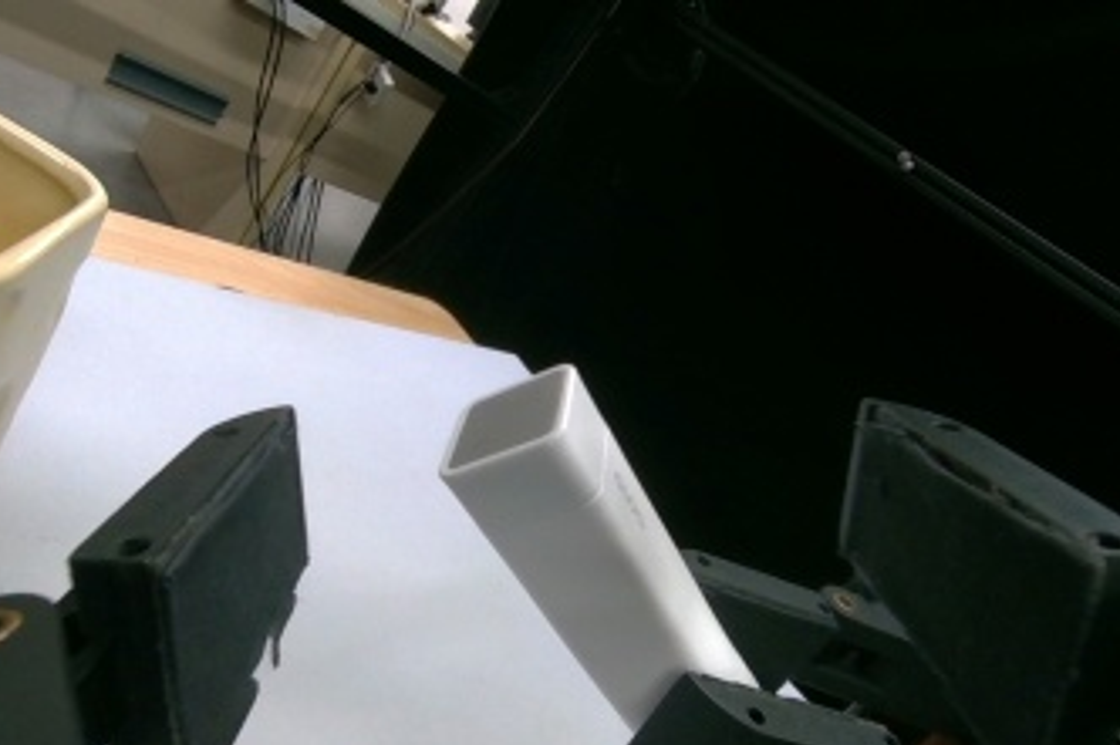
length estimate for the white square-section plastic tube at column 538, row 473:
5.6 centimeters
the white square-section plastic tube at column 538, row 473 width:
2.3 centimeters
